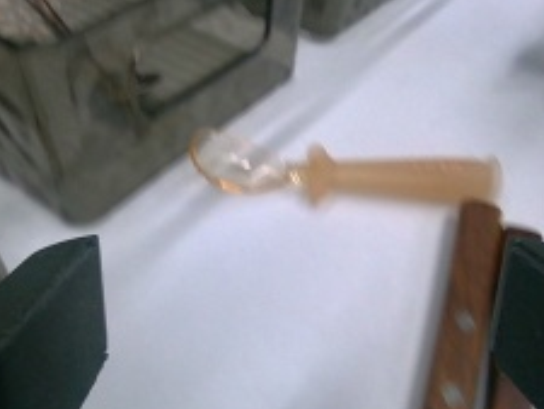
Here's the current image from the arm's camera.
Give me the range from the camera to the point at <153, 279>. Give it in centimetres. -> 18.7 centimetres
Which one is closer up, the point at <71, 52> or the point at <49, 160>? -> The point at <71, 52>
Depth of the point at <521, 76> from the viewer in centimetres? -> 30.9 centimetres
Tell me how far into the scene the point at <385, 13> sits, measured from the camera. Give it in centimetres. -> 34.9 centimetres
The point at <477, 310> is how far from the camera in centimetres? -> 17.7 centimetres
